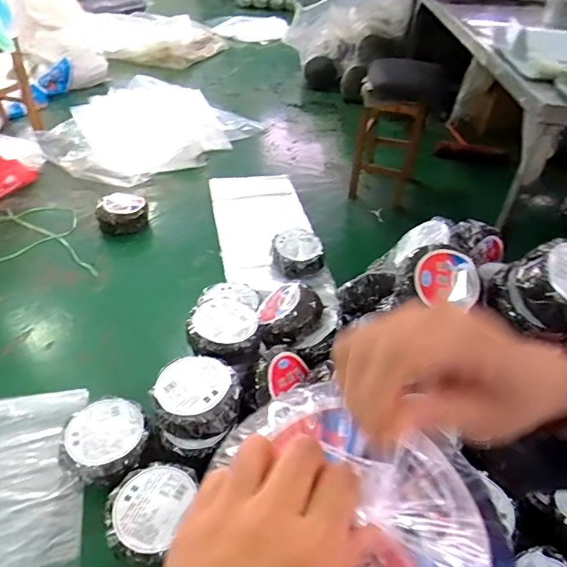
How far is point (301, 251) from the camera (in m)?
1.456
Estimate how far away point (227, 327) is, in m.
1.059
